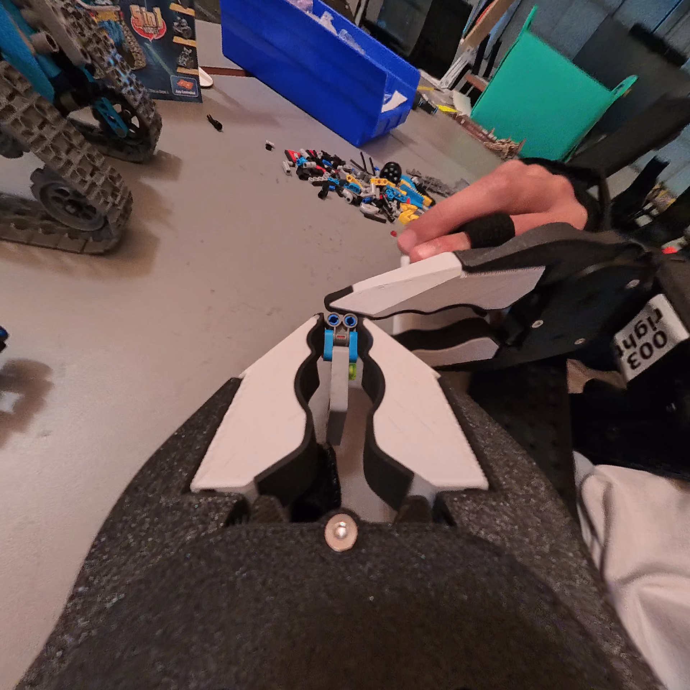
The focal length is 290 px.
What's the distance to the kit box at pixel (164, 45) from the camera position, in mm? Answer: 296 mm
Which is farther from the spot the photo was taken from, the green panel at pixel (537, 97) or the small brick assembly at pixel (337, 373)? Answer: The green panel
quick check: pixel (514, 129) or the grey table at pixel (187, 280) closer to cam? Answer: The grey table at pixel (187, 280)
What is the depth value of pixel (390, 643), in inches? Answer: 1.6 in
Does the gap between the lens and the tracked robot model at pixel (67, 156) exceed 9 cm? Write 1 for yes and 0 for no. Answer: 1
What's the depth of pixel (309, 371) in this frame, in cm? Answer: 10.1 cm
